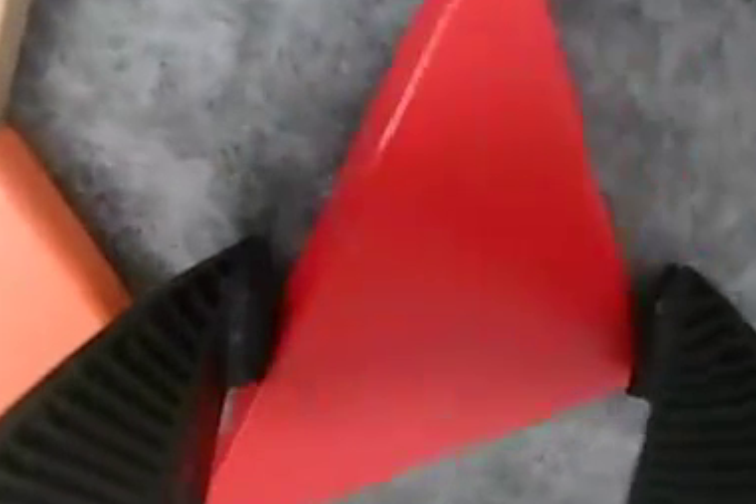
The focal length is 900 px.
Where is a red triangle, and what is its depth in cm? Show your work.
Position in the image: (458, 311)
Opposite edges: (329, 201), (630, 341)
Span in pixels = sqrt((630 - 329)^2 + (341 - 201)^2) = 332 px
True span: about 4.3 cm
Distance = focal length * true span / span in pixels = 900 * 4.3 / 332 = 11.7 cm
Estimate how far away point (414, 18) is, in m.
0.104
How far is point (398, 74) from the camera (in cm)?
10.1
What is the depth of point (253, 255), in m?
0.113
